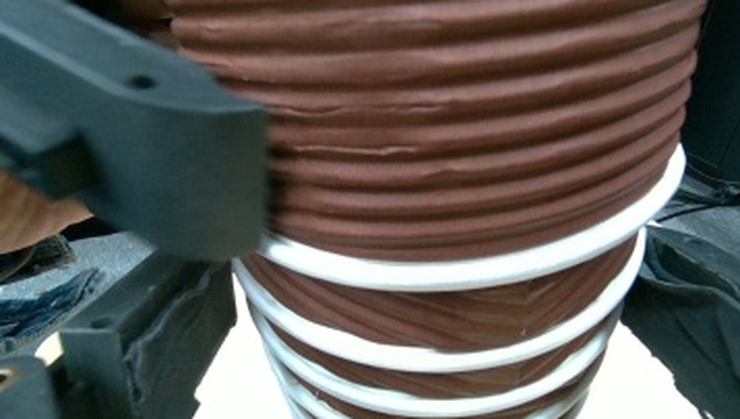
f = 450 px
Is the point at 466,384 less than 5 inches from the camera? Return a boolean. true
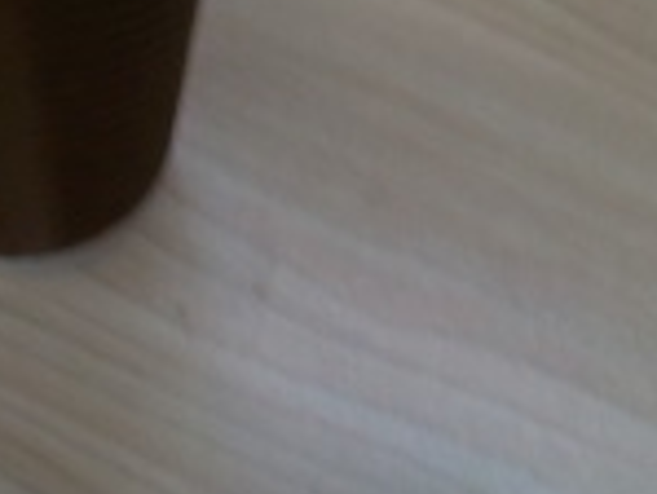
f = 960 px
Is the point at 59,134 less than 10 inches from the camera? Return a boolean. true
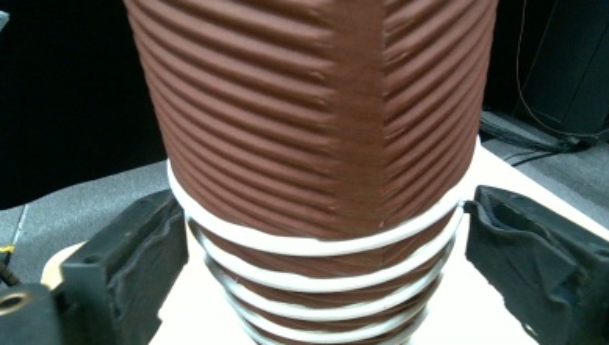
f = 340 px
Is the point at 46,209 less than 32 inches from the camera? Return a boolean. false
